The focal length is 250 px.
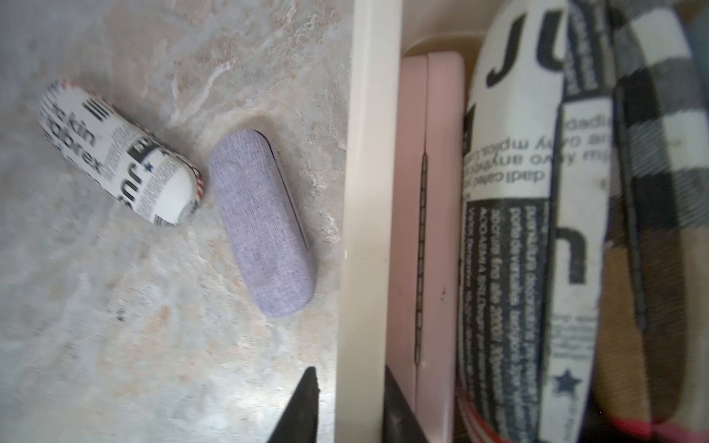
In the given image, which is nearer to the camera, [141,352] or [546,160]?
[546,160]

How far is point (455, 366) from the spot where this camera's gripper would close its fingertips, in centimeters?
4.7

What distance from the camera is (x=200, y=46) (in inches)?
10.06

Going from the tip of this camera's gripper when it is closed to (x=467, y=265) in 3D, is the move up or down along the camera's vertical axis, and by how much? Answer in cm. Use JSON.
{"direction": "up", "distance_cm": 4.0}

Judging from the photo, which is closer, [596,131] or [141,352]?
[596,131]

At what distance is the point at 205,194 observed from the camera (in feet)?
0.83

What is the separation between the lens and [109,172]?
221mm

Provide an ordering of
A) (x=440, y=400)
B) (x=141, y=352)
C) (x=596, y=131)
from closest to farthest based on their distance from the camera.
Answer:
(x=596, y=131), (x=440, y=400), (x=141, y=352)

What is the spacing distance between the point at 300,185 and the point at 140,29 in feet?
0.74

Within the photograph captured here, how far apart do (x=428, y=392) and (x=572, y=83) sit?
4.45 inches

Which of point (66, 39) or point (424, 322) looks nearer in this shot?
point (424, 322)

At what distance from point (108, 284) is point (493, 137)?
0.35 meters

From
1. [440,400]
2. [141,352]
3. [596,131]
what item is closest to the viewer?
[596,131]

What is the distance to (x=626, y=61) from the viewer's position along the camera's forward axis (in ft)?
0.27

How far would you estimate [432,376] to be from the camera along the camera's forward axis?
10.4 centimetres

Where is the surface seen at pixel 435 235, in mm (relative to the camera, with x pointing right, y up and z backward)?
(40, 0, -107)

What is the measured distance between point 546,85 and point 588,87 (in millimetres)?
11

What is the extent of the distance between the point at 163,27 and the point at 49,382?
36.1cm

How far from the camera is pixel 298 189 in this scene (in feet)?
0.82

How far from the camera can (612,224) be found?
86 millimetres

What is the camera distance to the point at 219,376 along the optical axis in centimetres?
25.0

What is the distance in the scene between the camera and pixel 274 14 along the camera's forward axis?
0.833 ft

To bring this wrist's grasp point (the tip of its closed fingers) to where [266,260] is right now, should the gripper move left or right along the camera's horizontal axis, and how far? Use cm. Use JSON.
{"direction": "left", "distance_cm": 6.8}

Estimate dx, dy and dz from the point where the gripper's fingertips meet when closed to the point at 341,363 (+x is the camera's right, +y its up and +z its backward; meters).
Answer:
(-0.001, 0.013, 0.017)

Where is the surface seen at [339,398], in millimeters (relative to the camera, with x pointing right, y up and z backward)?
(-1, -47, -77)

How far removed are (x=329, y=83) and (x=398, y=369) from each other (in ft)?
0.81

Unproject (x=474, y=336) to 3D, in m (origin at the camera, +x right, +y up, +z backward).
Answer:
(0.049, -0.035, -0.092)
